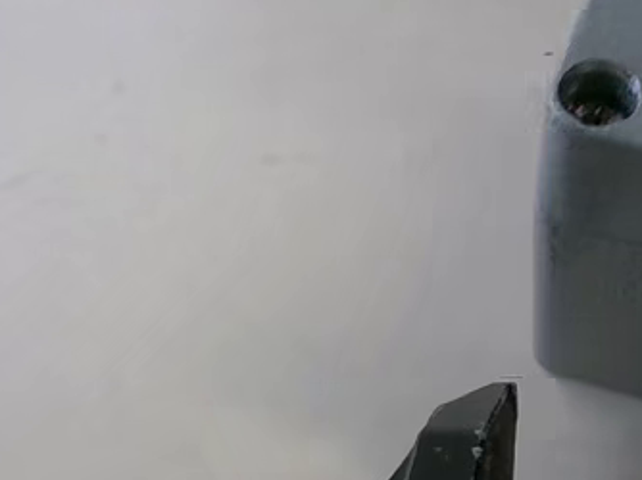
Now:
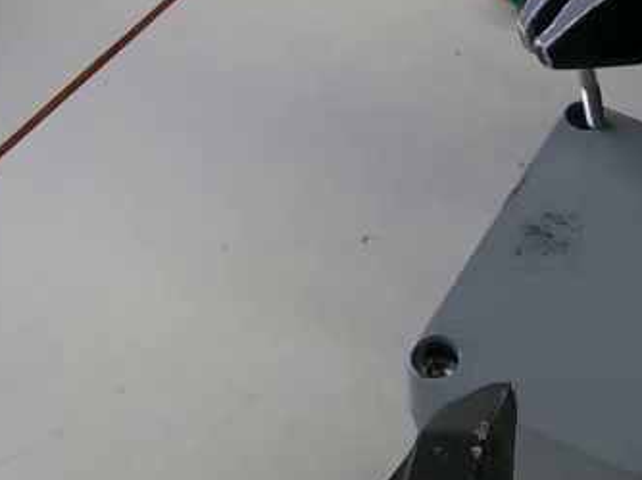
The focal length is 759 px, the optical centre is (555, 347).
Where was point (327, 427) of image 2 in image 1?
[362, 209]
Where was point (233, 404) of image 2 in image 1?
[241, 175]
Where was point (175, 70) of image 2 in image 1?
out of view
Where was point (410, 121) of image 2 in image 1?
out of view
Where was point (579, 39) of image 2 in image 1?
out of view
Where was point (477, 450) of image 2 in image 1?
on the gripper
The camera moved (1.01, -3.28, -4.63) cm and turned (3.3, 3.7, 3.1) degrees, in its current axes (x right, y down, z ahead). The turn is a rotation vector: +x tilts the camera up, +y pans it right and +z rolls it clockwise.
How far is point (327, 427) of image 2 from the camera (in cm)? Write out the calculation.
In image 1: (362, 209)
Lens distortion: small
With the camera's turn undone = (362, 209) rotated by (-3.3, -3.7, -3.1) degrees = (305, 264)
Parallax in y = 264 - 427 = -163 px
Pixels from centre = 264 - 347 = -83 px
Depth = (focal length * move down - pixels from centre * move ahead) / parallax = (759 * (-3.28) - (-83) * (-4.63)) / (-163) = (-2489.52 - 384.29) / (-163) = -2873.81 / (-163) = 17.6 cm
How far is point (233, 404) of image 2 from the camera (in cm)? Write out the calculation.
In image 1: (241, 175)
Lens distortion: small
With the camera's turn undone = (241, 175) rotated by (-3.3, -3.7, -3.1) degrees = (178, 235)
Parallax in y = 235 - 404 = -169 px
Pixels from centre = 235 - 347 = -112 px
Depth = (focal length * move down - pixels from centre * move ahead) / parallax = (759 * (-3.28) - (-112) * (-4.63)) / (-169) = (-2489.52 - 518.56) / (-169) = -3008.08 / (-169) = 17.8 cm
